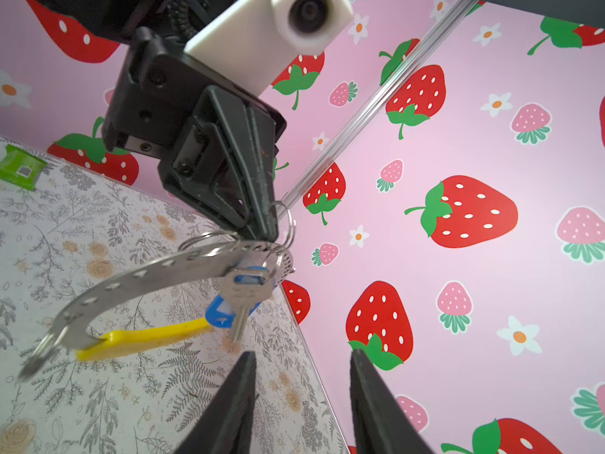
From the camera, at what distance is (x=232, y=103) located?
0.138 m

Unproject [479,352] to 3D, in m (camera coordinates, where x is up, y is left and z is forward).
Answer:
(-0.230, -0.348, 0.501)

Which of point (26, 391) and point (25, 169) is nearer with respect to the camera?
point (26, 391)

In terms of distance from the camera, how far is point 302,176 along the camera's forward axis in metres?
0.903

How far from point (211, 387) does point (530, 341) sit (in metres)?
0.569

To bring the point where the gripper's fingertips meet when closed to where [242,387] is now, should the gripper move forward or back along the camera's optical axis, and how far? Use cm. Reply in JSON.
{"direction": "back", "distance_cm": 2.0}

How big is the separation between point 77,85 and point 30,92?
0.259 ft

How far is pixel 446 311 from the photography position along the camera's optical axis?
556 millimetres

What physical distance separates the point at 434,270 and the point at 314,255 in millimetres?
348

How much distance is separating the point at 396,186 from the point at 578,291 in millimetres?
408

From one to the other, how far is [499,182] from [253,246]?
0.654 meters

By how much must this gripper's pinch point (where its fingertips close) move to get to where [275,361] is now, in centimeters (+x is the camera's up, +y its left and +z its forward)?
(-23.2, 6.0, 48.0)

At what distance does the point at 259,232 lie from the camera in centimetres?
12.4

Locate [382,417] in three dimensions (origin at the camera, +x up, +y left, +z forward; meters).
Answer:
(-0.045, -0.020, 0.064)

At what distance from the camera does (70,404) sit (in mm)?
298

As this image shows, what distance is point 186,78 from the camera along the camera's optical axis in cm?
12.5

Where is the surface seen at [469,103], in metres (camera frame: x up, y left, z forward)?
(0.302, -0.438, 0.656)

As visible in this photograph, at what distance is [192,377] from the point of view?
420 mm

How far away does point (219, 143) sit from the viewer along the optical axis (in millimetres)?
142

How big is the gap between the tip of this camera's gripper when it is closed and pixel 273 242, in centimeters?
5.4

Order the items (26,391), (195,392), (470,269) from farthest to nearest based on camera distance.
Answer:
1. (470,269)
2. (195,392)
3. (26,391)

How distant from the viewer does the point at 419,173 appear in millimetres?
685

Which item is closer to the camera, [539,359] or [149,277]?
[149,277]

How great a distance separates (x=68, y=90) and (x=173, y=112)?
22.73 inches

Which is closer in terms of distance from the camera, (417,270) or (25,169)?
(25,169)

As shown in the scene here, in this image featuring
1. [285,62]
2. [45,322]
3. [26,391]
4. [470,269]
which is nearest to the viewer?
[285,62]

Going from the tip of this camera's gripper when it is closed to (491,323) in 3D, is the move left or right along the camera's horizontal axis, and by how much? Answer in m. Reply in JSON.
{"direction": "right", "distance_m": 0.374}
